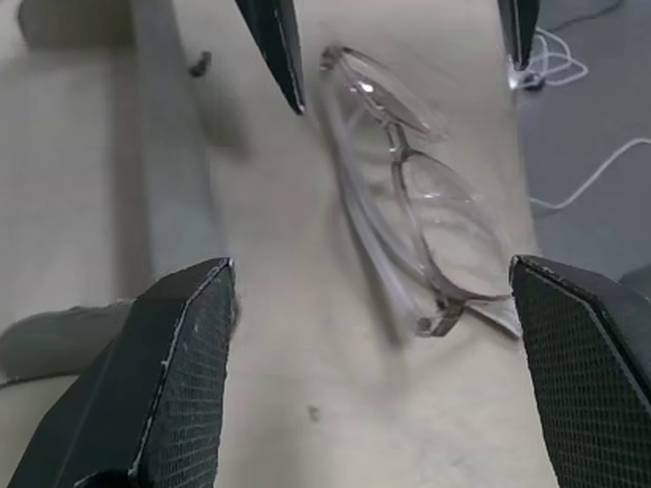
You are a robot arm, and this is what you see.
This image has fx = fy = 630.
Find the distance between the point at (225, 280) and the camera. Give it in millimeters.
106 millimeters
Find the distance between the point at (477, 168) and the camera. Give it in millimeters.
216 millimeters
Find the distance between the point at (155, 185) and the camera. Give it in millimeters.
157 millimeters
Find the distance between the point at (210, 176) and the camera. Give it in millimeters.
205 millimeters
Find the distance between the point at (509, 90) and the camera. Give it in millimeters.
249 millimeters
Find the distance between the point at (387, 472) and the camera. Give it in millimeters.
145 millimeters
